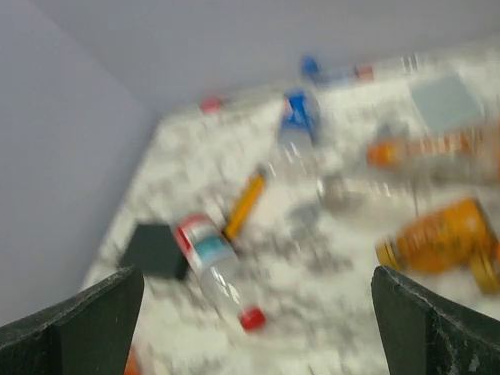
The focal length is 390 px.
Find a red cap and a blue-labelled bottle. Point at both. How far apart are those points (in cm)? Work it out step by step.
Red cap: pixel (251, 319), depth ≈ 49.2 cm
Blue-labelled bottle: pixel (293, 159), depth ≈ 61.9 cm
Difference across the image ≈ 23.0 cm
Depth difference = 61.9 - 49.2 = 12.7 cm
Straight-line distance = √(difference across the image² + depth difference²) = √(23.0² + 12.7²) = 26.3 cm
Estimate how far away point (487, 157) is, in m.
0.425
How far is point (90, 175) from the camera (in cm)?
83.1
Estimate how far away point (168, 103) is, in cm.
91.1
